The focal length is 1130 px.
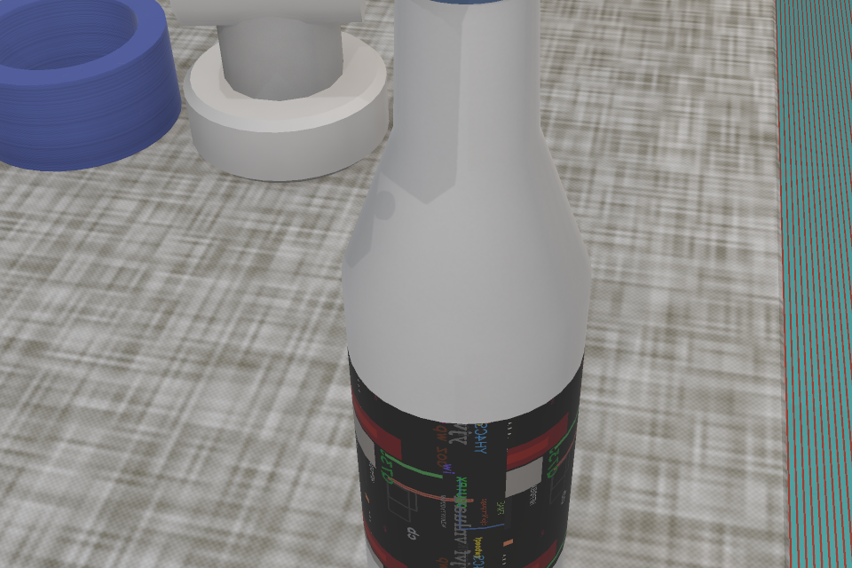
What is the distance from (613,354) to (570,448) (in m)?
0.154

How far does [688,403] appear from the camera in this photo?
0.423 metres

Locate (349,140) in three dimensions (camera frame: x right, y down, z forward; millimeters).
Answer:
(-36, -67, 529)

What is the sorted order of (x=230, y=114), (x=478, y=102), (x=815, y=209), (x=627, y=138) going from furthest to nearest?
(x=815, y=209), (x=627, y=138), (x=230, y=114), (x=478, y=102)

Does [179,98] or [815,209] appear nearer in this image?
[179,98]

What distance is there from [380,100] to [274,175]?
0.205ft

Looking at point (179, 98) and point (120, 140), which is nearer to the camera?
point (120, 140)

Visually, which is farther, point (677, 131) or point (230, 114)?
point (677, 131)

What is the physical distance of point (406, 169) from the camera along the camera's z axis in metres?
0.239

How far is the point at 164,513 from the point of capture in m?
0.389

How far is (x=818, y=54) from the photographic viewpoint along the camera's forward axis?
2224mm

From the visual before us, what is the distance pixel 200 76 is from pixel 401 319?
0.329 meters

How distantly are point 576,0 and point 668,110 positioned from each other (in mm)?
128

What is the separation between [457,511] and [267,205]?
0.879 ft

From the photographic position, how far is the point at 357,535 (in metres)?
0.380

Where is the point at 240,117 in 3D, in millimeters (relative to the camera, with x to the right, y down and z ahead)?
(-85, -76, 515)

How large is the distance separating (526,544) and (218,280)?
8.91 inches

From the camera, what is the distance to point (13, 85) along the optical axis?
516 mm

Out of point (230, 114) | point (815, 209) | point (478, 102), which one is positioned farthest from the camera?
point (815, 209)

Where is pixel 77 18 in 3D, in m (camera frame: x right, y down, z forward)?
(-0.183, -0.139, 0.591)

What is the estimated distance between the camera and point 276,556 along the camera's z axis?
0.374m

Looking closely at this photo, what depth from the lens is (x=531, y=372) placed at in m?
0.257

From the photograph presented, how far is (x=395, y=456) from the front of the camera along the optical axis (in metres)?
0.280
